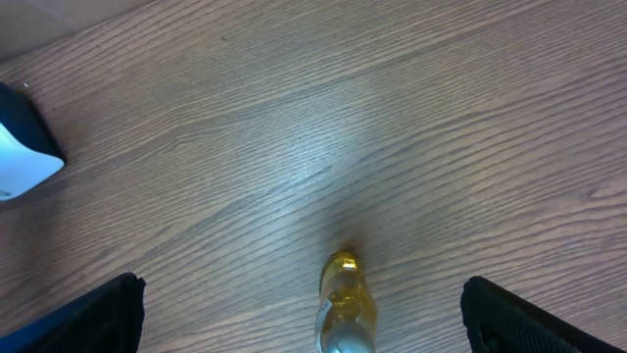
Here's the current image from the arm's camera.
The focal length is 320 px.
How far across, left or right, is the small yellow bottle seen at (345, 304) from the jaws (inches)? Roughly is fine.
1 in to the right
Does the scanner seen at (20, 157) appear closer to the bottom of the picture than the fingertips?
No
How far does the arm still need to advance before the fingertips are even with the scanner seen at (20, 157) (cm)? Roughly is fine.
23 cm
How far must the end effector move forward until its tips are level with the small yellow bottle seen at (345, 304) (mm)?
84 mm
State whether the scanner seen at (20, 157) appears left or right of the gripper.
Left
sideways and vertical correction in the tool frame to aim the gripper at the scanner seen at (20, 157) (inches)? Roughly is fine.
12 in to the left and 2 in down
